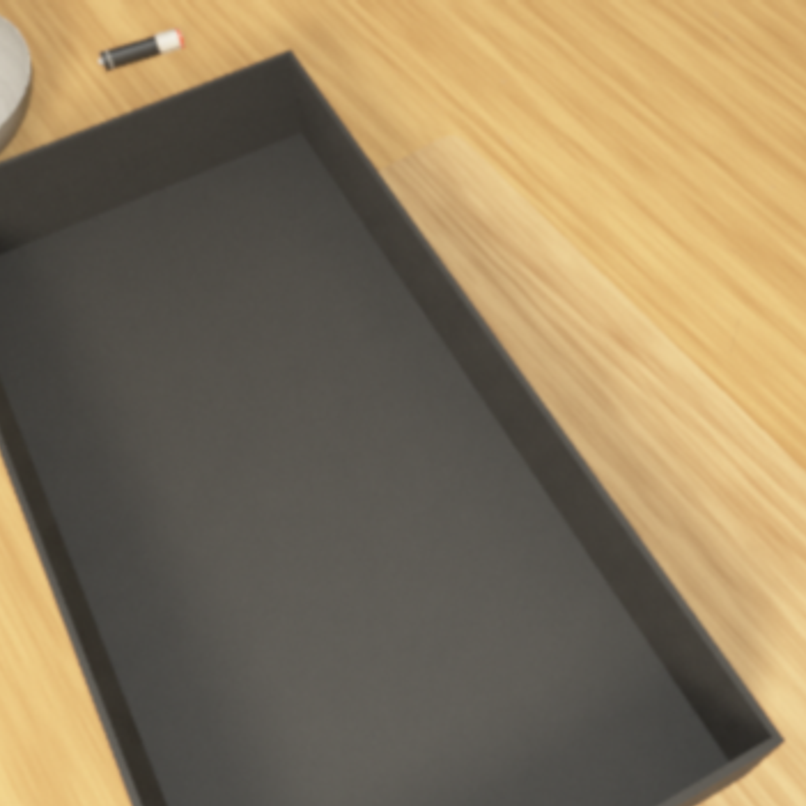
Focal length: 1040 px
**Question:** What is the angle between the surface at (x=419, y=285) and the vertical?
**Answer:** 2°

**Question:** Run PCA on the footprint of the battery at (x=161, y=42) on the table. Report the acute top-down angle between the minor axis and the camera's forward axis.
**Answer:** 22°

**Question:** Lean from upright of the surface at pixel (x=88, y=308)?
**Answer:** 90°

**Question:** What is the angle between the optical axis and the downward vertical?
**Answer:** 31°

